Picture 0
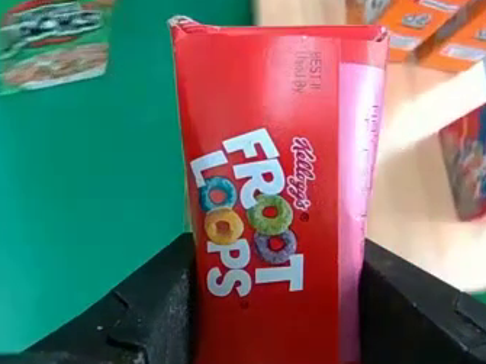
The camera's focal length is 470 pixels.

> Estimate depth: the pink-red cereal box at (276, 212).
About 8.5 centimeters.
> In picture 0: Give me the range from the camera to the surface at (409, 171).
About 33.4 centimeters.
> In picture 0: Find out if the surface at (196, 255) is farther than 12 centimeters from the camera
No.
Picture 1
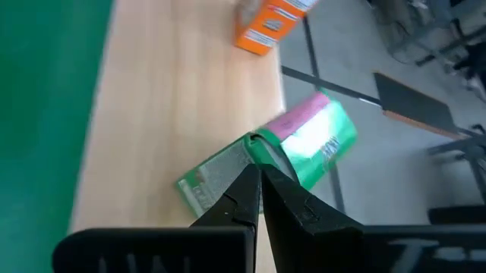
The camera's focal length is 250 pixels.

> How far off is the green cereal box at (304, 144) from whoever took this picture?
About 11.8 centimeters.
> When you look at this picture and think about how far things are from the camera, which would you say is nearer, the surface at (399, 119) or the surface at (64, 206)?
The surface at (64, 206).
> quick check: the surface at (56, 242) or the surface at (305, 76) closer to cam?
The surface at (56, 242).
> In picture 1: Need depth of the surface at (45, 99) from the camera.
About 21.8 centimeters.
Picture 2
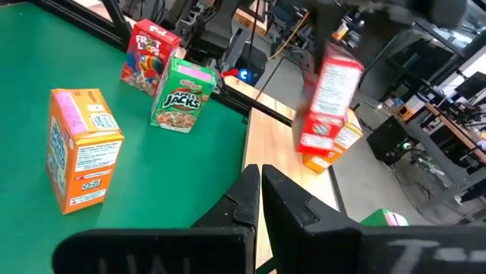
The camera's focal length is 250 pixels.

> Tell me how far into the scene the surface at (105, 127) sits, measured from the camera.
About 22.5 centimeters.
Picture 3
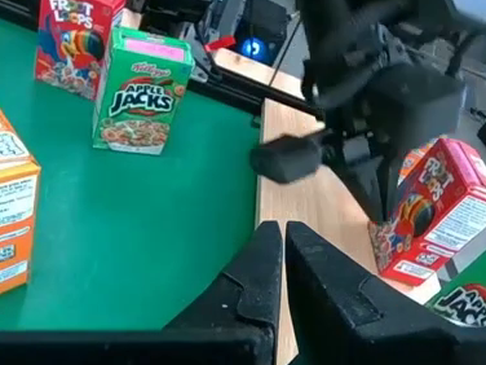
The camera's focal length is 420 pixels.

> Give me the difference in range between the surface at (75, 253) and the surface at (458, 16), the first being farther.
About 12.5 centimeters.
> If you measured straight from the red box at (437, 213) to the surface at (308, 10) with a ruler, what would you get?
About 19.5 centimeters.
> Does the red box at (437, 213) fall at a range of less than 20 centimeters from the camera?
No.
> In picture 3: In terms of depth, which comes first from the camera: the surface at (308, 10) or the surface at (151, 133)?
The surface at (308, 10).
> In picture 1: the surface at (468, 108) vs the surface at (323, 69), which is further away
The surface at (468, 108).
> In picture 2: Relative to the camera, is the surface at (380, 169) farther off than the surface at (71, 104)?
Yes.
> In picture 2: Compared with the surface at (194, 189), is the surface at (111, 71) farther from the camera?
Yes.
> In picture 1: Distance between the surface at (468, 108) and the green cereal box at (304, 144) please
About 412.7 centimeters.
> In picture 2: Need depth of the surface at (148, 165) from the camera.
About 37.3 centimeters.
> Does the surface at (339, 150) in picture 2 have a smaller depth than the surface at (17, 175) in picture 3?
No.
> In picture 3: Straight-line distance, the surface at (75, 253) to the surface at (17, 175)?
About 13.0 centimeters.
